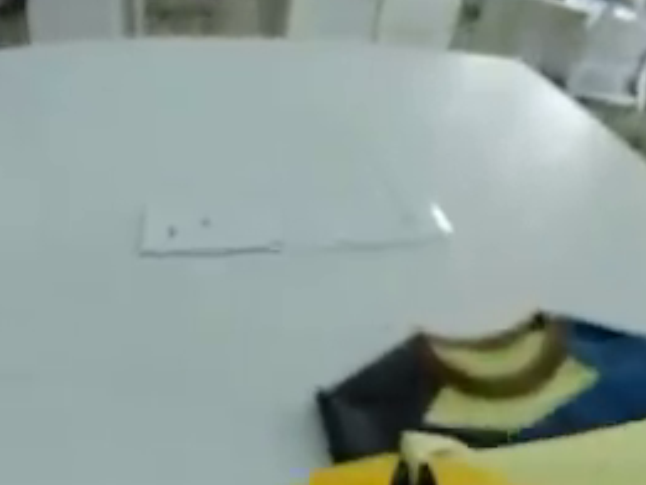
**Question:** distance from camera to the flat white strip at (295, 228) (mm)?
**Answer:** The depth is 488 mm.

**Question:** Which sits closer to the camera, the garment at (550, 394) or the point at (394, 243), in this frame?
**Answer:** The garment at (550, 394) is the nearer one.

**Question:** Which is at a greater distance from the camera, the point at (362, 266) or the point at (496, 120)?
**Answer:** The point at (496, 120), by depth.

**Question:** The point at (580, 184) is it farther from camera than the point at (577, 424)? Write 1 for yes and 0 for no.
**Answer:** 1

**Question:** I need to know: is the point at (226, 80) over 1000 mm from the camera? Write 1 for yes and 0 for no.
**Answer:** 0

